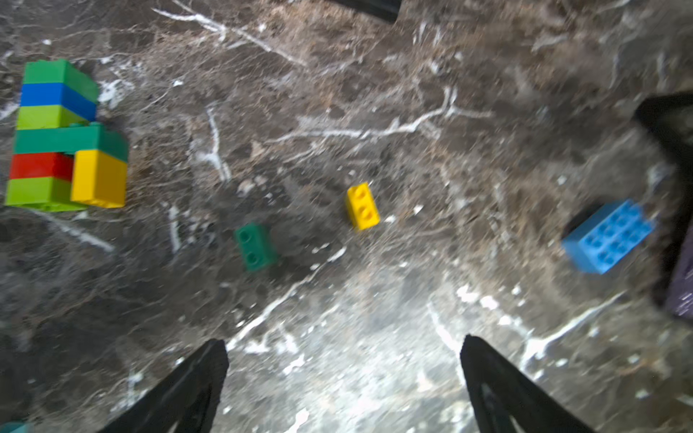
1. Suppose someone exchanges the positions of the yellow lego brick near column 99, row 175 and the blue brick near column 605, row 238; where would the blue brick near column 605, row 238 sit relative to the yellow lego brick near column 99, row 175 in the photo, left or right?
A: left
B: right
A: left
2. If a tool sweeps the yellow lego brick near column 99, row 175 leftward in the camera image, does the yellow lego brick near column 99, row 175 get closer to the blue brick near column 605, row 238?
A: no
B: yes
A: no
